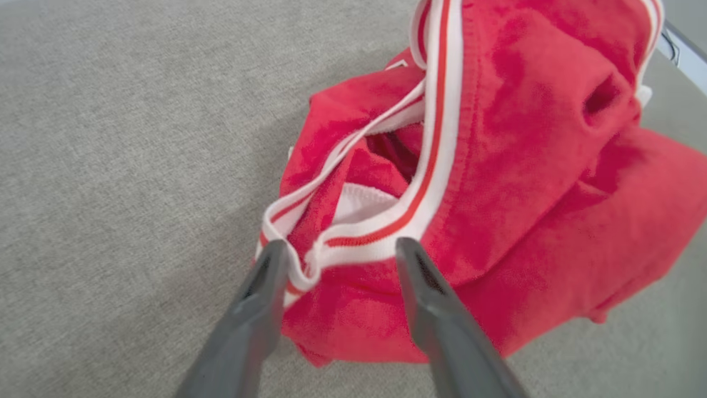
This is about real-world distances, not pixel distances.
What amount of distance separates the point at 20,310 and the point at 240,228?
90 mm

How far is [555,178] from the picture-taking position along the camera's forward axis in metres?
0.124

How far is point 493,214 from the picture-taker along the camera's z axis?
0.417ft

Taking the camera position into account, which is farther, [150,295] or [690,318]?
[690,318]

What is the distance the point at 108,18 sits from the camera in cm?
22.1

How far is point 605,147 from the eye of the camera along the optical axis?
0.132 m

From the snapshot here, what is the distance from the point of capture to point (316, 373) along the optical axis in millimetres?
144

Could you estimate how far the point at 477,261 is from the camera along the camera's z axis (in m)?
0.127

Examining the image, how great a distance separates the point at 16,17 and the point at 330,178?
0.237m

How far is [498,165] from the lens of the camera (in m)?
0.131

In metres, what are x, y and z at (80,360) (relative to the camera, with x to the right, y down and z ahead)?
(-0.103, 0.061, 0.123)

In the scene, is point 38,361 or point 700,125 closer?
point 38,361

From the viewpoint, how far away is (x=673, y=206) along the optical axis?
0.113 meters

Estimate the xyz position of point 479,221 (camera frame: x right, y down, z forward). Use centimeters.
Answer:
(4.6, 0.8, 12.8)

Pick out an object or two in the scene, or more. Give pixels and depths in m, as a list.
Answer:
- striped collar [439,127]: 0.136 m

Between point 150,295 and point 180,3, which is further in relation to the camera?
point 180,3

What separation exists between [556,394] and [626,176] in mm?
125

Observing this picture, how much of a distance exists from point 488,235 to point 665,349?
0.206 meters
